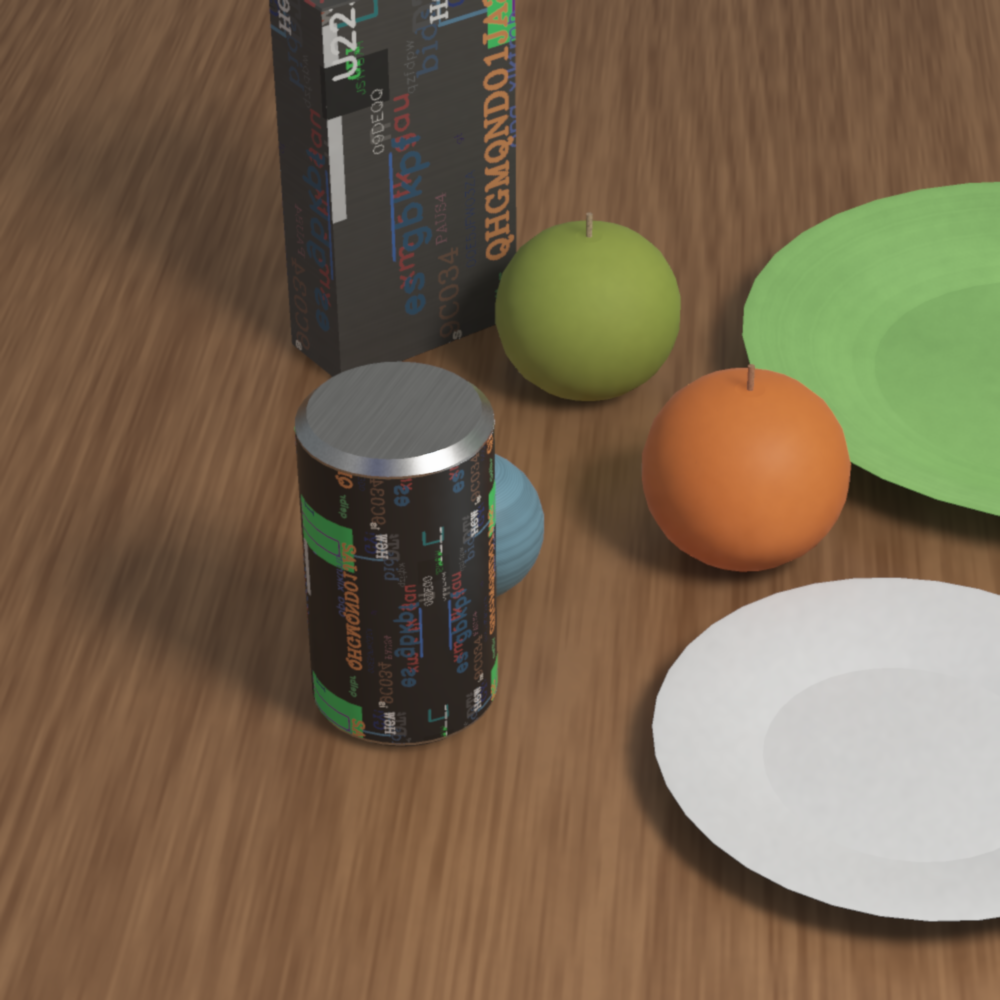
Compute the depth of the spot at (448, 359) in camera coordinates. Report lengths in m.

Roughly 1.084 meters from the viewpoint.

which of the spot at (389, 516) and the spot at (853, 273) does the camera see from farther away

It would be the spot at (853, 273).

Range to the can at (399, 551)? Report lengths in m.

That's 0.827 meters.

i need the depth for the spot at (231, 804)
Report lengths in m.

Roughly 0.858 meters.

Range to the spot at (680, 417)? Report lengths in m.

That's 0.932 meters.

What distance separates the spot at (538, 199) from the camera? Report lengths in m.

Roughly 1.197 meters.

